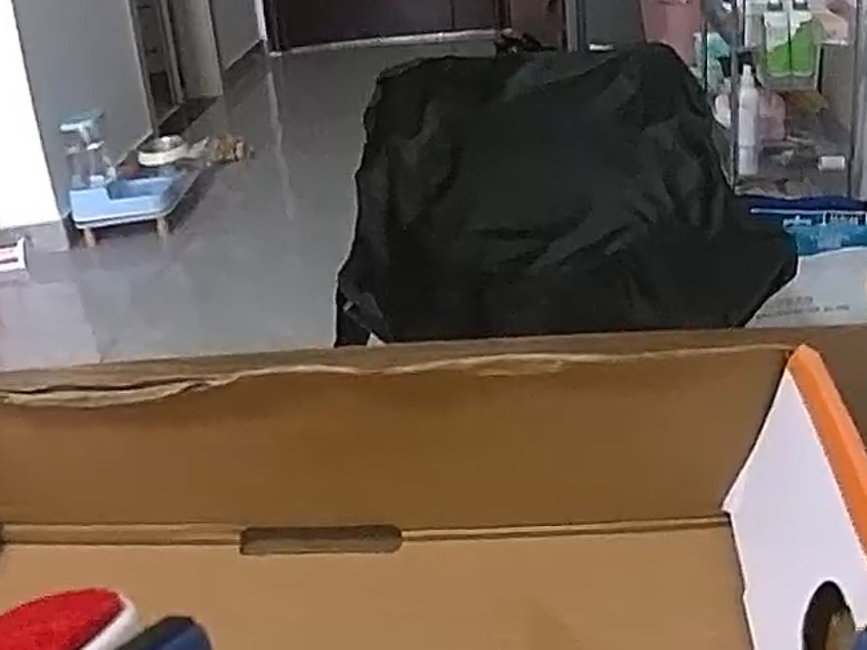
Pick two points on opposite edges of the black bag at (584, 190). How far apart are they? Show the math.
Real size ≈ 49.7 cm
Endpoints: (358, 201), (729, 184)
Size in pixels = √((729 - 358)² + (201 - 184)²) = 371 px
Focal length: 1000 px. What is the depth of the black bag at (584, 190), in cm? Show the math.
Depth = focal length · real size / size in pixels = 1000 · 49.7 / 371 = 134.0 cm
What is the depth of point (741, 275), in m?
1.183
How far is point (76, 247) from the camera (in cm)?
261.5
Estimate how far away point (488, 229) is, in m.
1.364
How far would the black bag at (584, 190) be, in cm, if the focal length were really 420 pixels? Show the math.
Depth = focal length · real size / size in pixels = 420 · 49.7 / 371 = 56.3 cm
